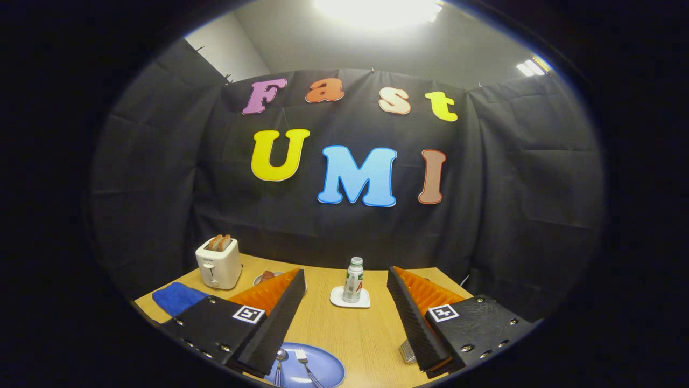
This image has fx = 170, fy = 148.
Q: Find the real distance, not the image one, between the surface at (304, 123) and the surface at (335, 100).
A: 21.5 cm.
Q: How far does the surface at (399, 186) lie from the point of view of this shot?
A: 75.1 cm.
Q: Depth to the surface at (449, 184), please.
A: 76.8 cm.
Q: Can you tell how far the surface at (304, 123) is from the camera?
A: 73.7 cm.
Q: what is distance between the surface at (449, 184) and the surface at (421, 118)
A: 41.1 cm.
